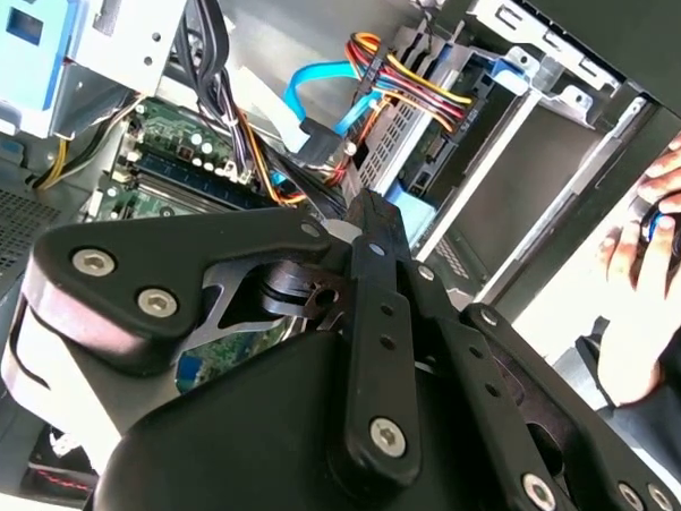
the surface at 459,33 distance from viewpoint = 224mm
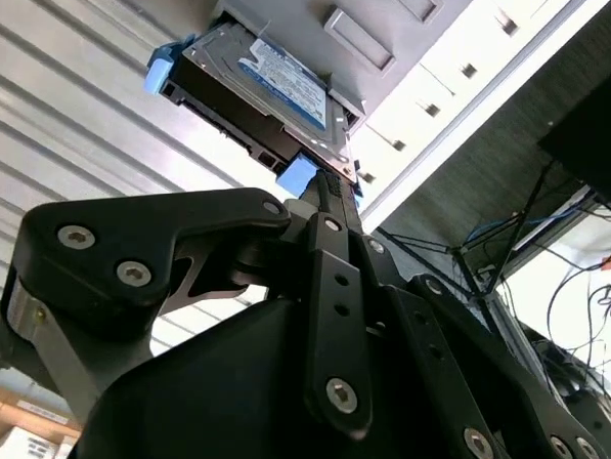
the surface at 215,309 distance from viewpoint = 465mm
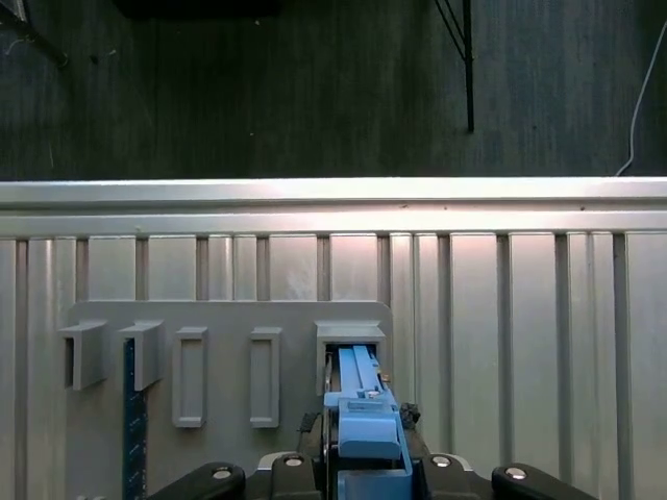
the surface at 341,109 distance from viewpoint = 1116mm
